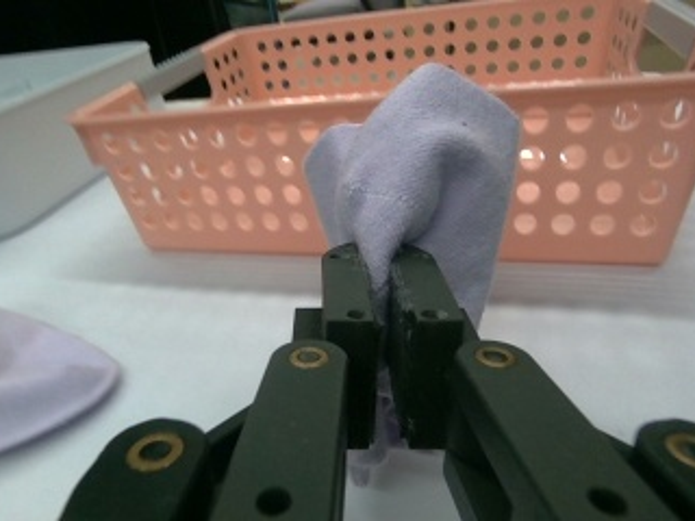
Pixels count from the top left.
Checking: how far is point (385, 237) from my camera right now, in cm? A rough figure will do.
10 cm
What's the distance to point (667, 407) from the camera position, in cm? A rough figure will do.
15 cm
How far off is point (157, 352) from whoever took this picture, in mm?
203 mm
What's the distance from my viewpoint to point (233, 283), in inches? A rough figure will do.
9 in
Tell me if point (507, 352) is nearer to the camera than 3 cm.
no
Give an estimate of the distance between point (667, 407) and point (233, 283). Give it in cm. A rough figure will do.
18 cm
